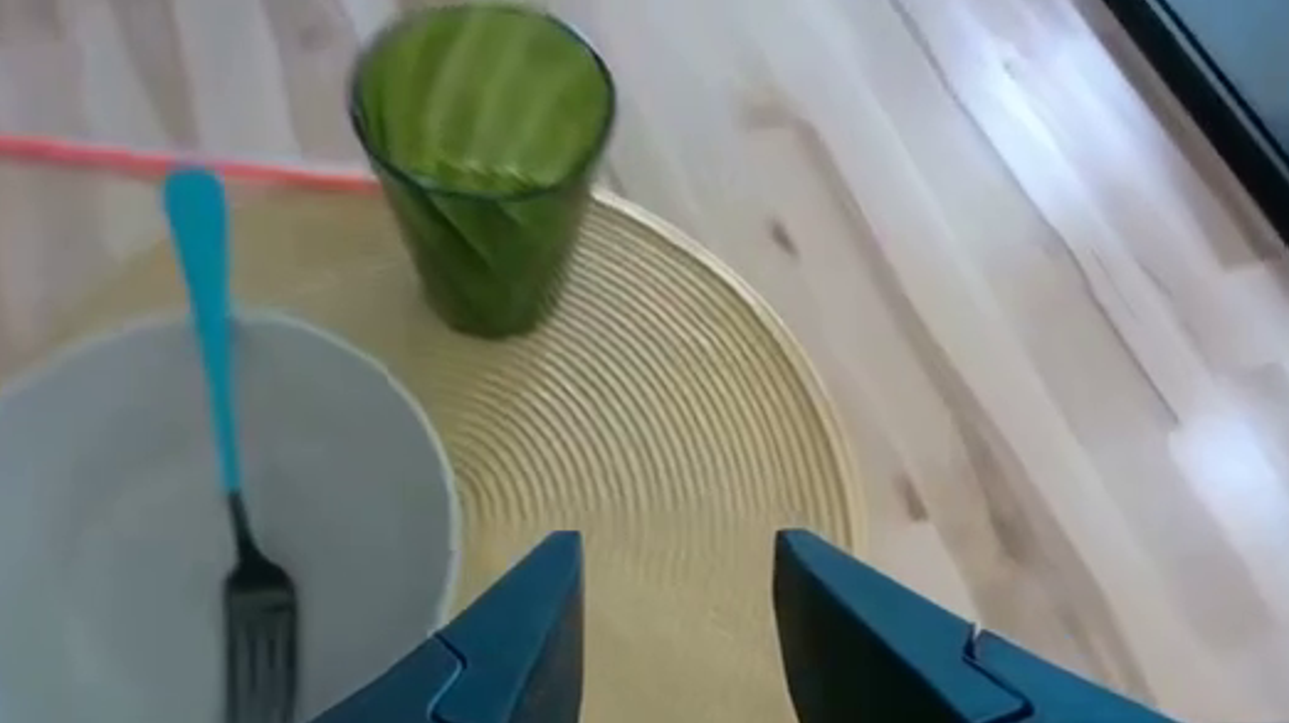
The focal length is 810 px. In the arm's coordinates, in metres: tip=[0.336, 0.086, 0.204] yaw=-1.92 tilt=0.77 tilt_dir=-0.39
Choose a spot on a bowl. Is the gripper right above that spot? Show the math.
Bowl: pixel (82, 531)
Where the gripper would land: (623, 708)
Offset right in the image ≈ -0.209 m
Offset up in the image ≈ 0.060 m
Image right, in the arm's axes = (cos(yaw), sin(yaw)) = (cos(-1.92), sin(-1.92)) = (-0.342, -0.940)
Image up, in the arm's axes = (-sin(yaw), cos(yaw)) = (0.940, -0.342)
Move = offset right × image right + offset up × image up = -0.209 × (-0.342, -0.940) + 0.060 × (0.940, -0.342) = (0.128, 0.176) m
Target = tip + move = (0.336, 0.086) + (0.128, 0.176) = (0.464, 0.262) m
Length of the move = √(0.128² + 0.176²) = 0.218 m
Lined up (within 0.02 m)? 0.218 ≥ 0.02, so no
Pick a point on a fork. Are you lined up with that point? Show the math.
Fork: pixel (260, 598)
Where the gripper would land: (623, 708)
Offset right in the image ≈ -0.138 m
Offset up in the image ≈ 0.036 m
Image right, in the arm's axes = (cos(yaw), sin(yaw)) = (cos(-1.92), sin(-1.92)) = (-0.342, -0.940)
Image up, in the arm's axes = (-sin(yaw), cos(yaw)) = (0.940, -0.342)
Move = offset right × image right + offset up × image up = -0.138 × (-0.342, -0.940) + 0.036 × (0.940, -0.342) = (0.081, 0.117) m
Target = tip + move = (0.336, 0.086) + (0.081, 0.117) = (0.417, 0.203) m
Length of the move = √(0.081² + 0.117²) = 0.142 m
Lined up (within 0.02 m)? 0.142 ≥ 0.02, so no
